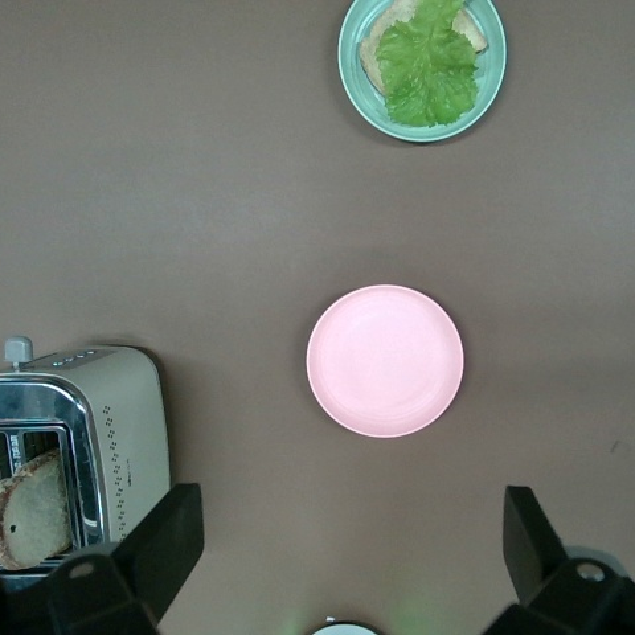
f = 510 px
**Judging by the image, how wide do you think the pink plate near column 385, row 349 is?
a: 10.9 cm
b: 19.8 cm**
b

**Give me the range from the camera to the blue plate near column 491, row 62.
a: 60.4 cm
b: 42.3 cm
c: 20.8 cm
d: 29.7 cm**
a

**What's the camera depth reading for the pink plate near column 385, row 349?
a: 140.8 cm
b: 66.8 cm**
b

